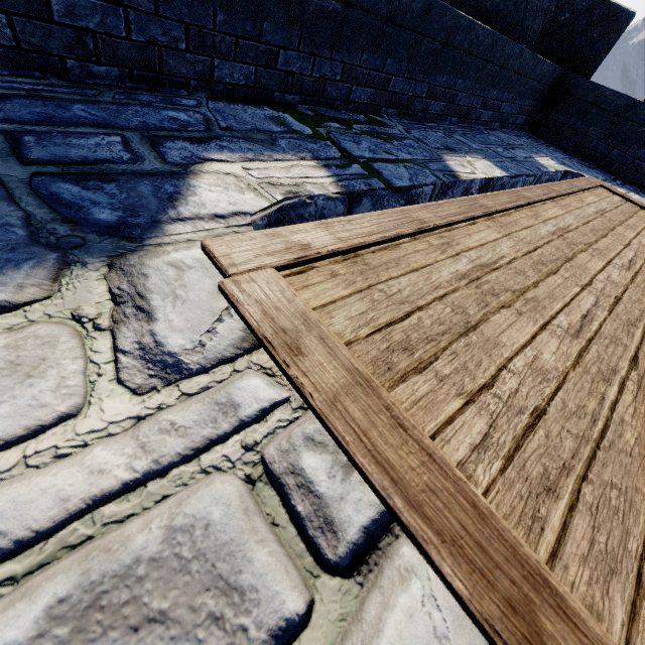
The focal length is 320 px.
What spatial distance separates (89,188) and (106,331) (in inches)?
29.3

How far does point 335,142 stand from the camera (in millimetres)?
2523

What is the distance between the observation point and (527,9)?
446 cm

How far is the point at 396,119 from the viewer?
3768mm

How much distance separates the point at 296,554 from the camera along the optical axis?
650 mm

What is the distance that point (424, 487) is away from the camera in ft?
2.58

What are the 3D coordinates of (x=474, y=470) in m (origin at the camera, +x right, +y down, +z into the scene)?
(0.42, 0.41, 0.90)

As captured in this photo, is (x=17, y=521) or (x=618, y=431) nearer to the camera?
(x=17, y=521)

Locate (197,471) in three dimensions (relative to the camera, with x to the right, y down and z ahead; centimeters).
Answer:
(-27, 32, 70)

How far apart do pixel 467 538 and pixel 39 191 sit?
1711 millimetres

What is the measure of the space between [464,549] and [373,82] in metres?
4.00

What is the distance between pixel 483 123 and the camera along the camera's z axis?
528cm

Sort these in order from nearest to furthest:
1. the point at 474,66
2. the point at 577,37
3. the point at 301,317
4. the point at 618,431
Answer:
the point at 301,317 < the point at 618,431 < the point at 474,66 < the point at 577,37

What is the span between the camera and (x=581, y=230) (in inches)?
112

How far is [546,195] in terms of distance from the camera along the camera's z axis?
3.20 meters

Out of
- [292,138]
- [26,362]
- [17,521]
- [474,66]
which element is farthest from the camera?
[474,66]

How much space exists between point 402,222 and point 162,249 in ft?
4.06

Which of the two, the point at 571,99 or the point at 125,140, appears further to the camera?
the point at 571,99

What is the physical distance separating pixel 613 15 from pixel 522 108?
6.49ft

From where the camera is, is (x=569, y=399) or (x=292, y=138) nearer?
(x=569, y=399)

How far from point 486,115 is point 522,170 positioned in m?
2.04

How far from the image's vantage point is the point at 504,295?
1.63 meters

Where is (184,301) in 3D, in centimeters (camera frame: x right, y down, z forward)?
(-43, -6, 101)
